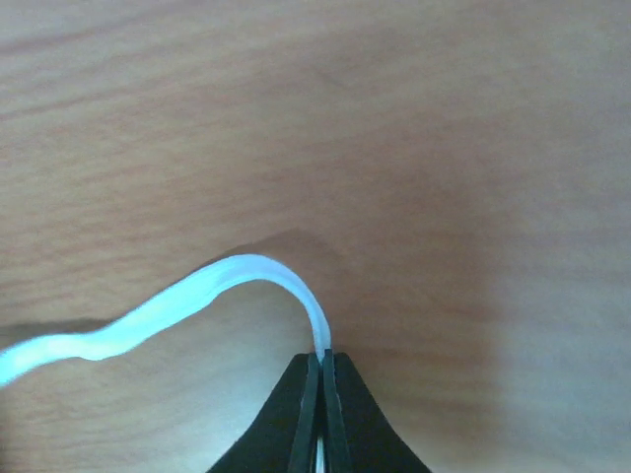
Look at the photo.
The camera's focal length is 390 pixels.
**Question:** I'd like the distance from the camera to the point at (431, 96). In cm, please.
**Answer:** 8.8 centimetres

**Question:** The point at (120, 256): more than 5.8 centimetres from the lens or not?
**Answer:** yep

**Question:** What's the distance from my viewpoint to the point at (560, 33)? In cm, please.
**Answer:** 8.1 centimetres

**Question:** From where this photo was taken, how far away is the point at (355, 90)? In cm, please.
**Answer:** 9.2 centimetres

